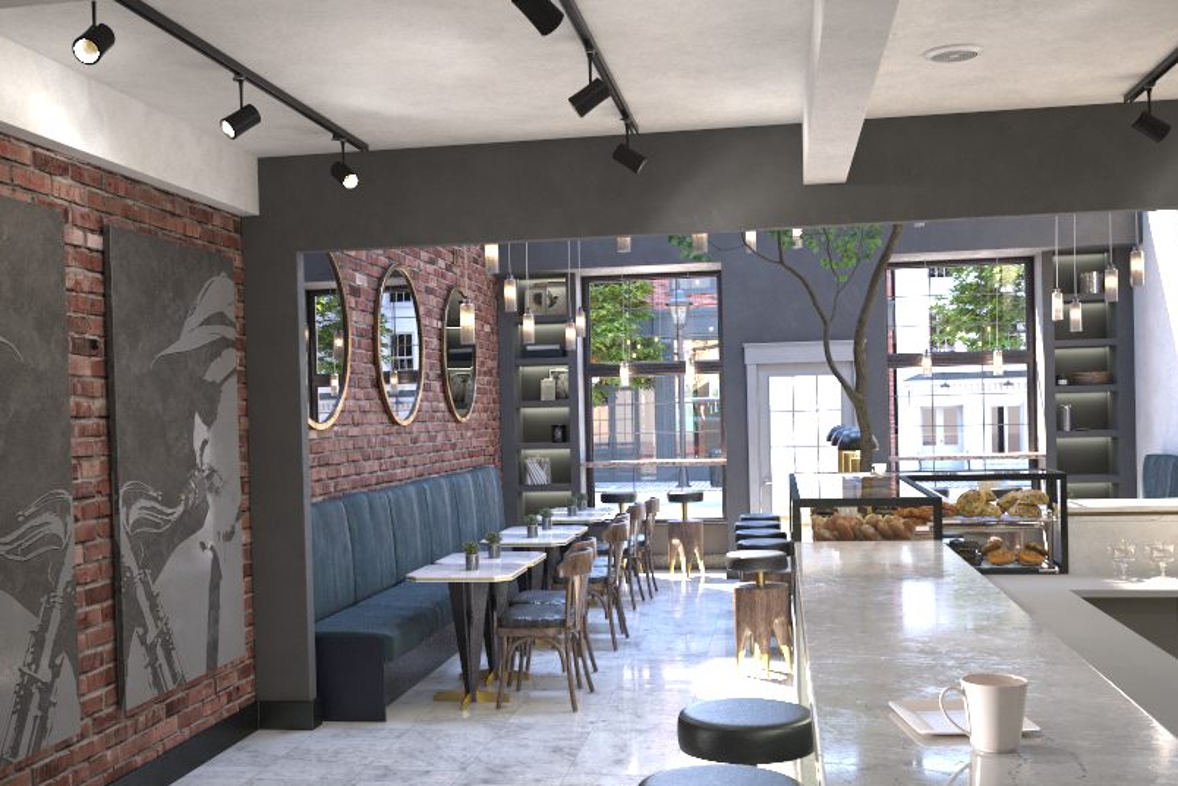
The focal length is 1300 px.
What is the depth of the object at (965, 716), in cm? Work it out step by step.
Edges: (889, 702), (1026, 702)
Actual size ≈ 20.1 cm
Apparent size = 1026 − 889 = 137 px
Depth = focal length × actual size / apparent size = 1300 × 20.1 / 137 = 190.7 cm
